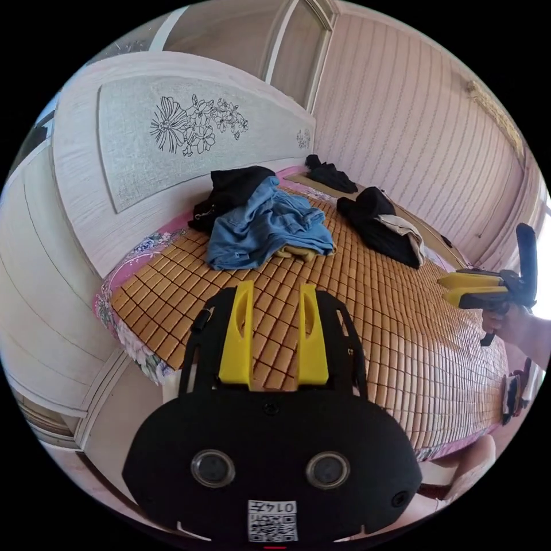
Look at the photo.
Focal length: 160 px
[request] How far off is the bamboo mat @ (368, 298) from whoever took this picture?
[reply] Roughly 14.5 inches.
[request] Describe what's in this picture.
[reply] A fisheye view over a bed with a brown tiled mat and piles of dark and blue clothes, with a black and yellow gripper in front and a hand holding another one at the right.
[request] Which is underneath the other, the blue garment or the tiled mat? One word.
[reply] mat
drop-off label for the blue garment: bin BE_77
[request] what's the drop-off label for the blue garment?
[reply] The blue garment goes to bin BE_77.
[request] I'd like to know the distance between the spot @ (267, 227) and the point at (398, 193).
[reply] Roughly 70.6 inches.
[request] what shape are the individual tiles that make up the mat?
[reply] small rectangles
[request] Give the depth of the point at (364, 307) relative to the camera.
[reply] Roughly 13.6 inches.
[request] From the camera's viewpoint, is the point at (353, 193) closer in than the spot @ (267, 227)? Reply YES or NO.
[reply] NO.
